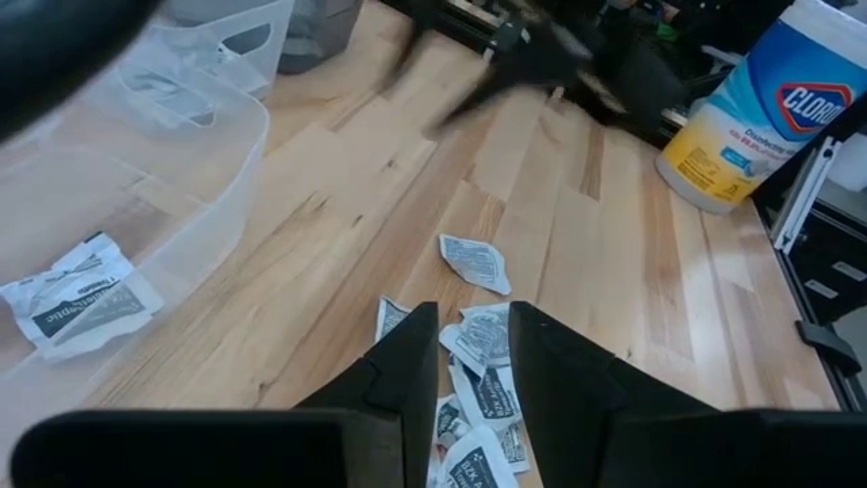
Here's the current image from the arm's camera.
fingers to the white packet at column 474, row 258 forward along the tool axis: 20 centimeters
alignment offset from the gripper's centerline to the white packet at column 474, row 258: right: 2 centimeters; down: 6 centimeters
